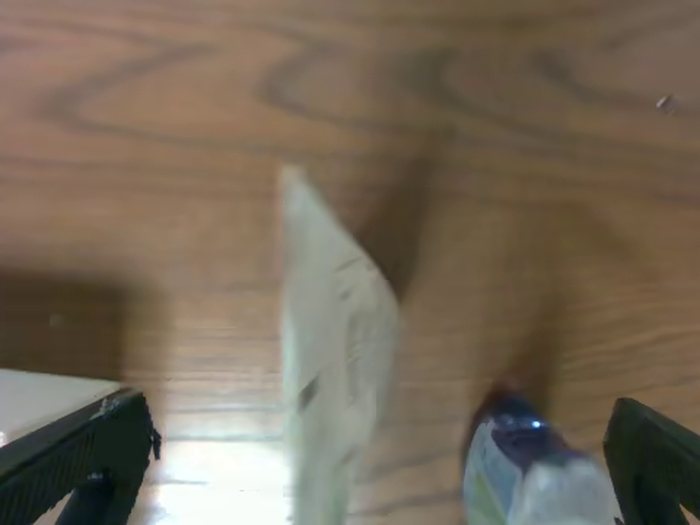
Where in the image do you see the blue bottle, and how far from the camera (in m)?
(522,460), 0.197 m

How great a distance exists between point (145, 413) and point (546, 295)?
0.242m

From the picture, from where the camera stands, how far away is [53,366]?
293mm

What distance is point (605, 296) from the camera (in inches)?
10.87

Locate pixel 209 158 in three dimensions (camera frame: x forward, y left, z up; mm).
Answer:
(292, 85, 64)

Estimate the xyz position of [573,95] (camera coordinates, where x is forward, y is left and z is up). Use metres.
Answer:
(0.280, -0.136, 0.102)

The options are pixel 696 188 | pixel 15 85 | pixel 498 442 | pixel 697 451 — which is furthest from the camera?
pixel 15 85

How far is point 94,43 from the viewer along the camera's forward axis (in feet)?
0.974

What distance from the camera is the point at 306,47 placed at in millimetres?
290

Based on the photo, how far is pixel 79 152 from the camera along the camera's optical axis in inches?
11.65

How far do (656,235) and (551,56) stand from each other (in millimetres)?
126

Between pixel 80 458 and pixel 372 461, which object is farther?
pixel 372 461

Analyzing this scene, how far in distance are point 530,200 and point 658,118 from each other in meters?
0.094

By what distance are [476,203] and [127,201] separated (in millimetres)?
212

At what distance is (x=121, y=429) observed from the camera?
8.8 centimetres

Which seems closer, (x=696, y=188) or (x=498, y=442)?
(x=498, y=442)

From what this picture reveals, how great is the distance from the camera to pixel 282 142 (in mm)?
289

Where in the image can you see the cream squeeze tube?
(334,350)

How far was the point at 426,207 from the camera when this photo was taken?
283 millimetres
